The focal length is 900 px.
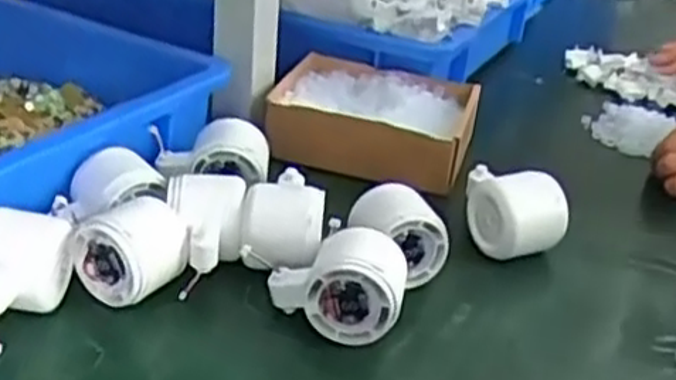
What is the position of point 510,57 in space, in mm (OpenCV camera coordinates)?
(217, -166, 1121)

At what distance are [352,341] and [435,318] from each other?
0.203 feet

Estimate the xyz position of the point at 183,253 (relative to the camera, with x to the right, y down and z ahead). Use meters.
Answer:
(-0.100, 0.041, 0.584)

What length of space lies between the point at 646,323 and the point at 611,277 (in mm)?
59

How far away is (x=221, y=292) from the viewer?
606 mm

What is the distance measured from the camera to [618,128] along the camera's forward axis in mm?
909

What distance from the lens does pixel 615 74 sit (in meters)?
1.074

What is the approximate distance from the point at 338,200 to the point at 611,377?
0.303 metres

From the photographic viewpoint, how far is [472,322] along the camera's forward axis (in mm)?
584

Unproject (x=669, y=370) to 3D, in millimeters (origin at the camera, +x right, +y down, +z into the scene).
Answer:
(203, 110, 551)

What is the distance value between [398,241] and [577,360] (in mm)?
134

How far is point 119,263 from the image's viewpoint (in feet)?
1.840

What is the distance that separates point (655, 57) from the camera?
1077 millimetres

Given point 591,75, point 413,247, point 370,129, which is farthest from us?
point 591,75

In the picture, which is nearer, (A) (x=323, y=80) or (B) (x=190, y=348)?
(B) (x=190, y=348)

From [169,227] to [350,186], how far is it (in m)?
0.232

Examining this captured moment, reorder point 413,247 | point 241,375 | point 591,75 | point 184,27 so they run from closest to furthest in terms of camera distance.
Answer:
1. point 241,375
2. point 413,247
3. point 184,27
4. point 591,75

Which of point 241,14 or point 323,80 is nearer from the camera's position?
point 241,14

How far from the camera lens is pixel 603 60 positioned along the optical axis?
42.86 inches

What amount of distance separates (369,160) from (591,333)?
0.826 ft

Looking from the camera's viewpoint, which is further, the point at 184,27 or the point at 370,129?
the point at 184,27

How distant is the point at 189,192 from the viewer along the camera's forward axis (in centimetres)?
62.3

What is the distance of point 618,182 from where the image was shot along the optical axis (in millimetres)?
890
